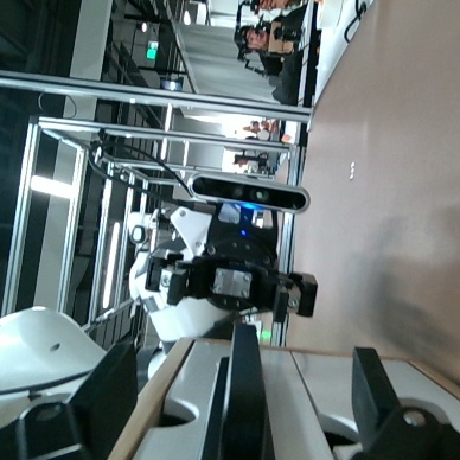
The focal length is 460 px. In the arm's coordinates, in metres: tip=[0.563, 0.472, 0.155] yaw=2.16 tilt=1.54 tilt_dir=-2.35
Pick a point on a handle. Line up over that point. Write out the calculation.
Handle: at (247, 396)
Spot straight below the gripper: (246, 363)
Offset right in the image ≈ 0.001 m
Offset up in the image ≈ -0.018 m
Image right, in the arm's axes = (cos(yaw), sin(yaw)) = (cos(2.16), sin(2.16)) = (-0.556, 0.831)
Image up, in the arm's axes = (-sin(yaw), cos(yaw)) = (-0.831, -0.556)
Move = offset right × image right + offset up × image up = 0.001 × (-0.556, 0.831) + (-0.018) × (-0.831, -0.556) = (0.014, 0.011) m
New position = tip + move = (0.563, 0.472) + (0.014, 0.011) = (0.577, 0.483) m
Length of the move = √(0.014² + 0.011²) = 0.018 m
Lined up before the move (within 0.02 m)? 0.018 < 0.02, so yes
